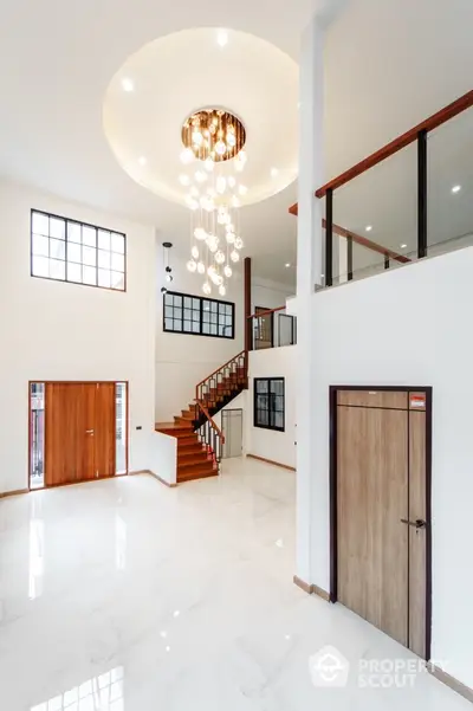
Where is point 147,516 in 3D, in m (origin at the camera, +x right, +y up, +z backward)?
(-1.39, -2.50, -5.16)

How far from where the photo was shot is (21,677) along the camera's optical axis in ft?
7.72

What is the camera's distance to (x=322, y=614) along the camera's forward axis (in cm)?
298

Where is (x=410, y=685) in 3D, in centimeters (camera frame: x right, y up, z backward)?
(121, -228, -230)

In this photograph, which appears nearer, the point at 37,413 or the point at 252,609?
the point at 252,609

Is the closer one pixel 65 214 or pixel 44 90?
pixel 44 90

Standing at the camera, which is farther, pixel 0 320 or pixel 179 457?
pixel 179 457

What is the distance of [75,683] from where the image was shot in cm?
230

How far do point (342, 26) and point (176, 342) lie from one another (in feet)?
24.0

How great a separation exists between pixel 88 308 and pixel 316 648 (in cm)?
663

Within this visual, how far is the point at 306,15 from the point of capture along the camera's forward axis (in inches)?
137

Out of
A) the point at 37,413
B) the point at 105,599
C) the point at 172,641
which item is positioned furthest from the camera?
the point at 37,413

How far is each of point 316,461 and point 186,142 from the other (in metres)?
5.38

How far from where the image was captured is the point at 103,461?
7.09 m

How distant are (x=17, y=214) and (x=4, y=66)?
9.06ft

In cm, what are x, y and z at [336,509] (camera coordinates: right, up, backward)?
(95, -147, -318)

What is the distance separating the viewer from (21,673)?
2.38m

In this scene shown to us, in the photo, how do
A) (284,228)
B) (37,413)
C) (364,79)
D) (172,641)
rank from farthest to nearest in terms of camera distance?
(284,228) > (37,413) > (364,79) > (172,641)

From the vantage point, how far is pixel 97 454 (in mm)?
7023

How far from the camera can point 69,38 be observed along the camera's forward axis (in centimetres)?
369

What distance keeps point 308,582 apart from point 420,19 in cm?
589

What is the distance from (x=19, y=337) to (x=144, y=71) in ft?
15.7

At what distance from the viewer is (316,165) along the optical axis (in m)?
3.50
